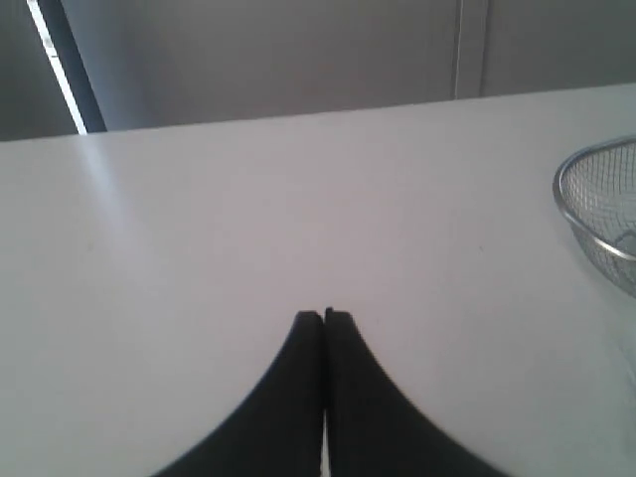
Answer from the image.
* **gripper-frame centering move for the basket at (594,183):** 0.241 meters to the right, then 0.052 meters down
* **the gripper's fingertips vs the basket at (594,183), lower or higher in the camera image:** lower
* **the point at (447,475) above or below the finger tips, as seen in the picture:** below
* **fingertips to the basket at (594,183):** 0.398 meters
